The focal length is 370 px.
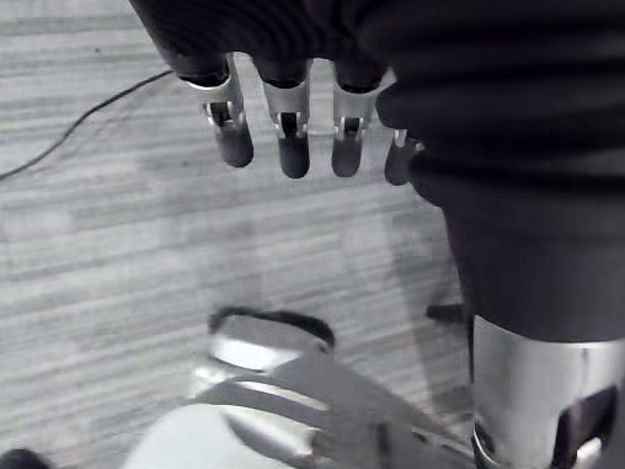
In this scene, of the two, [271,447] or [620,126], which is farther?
[271,447]

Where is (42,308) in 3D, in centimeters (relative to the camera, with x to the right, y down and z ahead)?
(-38.1, 10.5, 53.9)

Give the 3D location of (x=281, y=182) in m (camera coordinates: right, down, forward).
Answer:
(-0.052, -0.088, 0.640)

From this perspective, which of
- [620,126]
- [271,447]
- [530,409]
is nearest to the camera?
[620,126]

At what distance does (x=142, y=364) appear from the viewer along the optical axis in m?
0.549

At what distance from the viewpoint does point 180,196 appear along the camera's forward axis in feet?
1.985

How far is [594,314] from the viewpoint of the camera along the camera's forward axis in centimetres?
5.9

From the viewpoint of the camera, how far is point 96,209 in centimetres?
57.9

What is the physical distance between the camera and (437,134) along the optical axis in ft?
0.211

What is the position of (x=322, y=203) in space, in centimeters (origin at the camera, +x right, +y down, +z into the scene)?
(2.0, -5.3, 64.7)

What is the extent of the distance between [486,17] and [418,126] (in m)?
0.019

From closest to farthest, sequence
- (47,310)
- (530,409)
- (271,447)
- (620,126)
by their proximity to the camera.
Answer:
(620,126), (530,409), (271,447), (47,310)

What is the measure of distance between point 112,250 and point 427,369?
54.0cm

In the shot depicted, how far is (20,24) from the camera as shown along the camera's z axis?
617mm

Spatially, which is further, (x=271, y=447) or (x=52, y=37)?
(x=52, y=37)

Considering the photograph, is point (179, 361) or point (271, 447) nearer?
point (271, 447)

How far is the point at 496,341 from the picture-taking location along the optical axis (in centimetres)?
7.1

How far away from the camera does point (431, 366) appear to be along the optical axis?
625 mm

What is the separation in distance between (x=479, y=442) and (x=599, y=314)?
49mm

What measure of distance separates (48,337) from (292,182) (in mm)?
424

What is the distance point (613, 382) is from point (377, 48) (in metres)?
0.077

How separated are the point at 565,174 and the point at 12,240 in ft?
2.225

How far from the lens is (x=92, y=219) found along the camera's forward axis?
0.575m
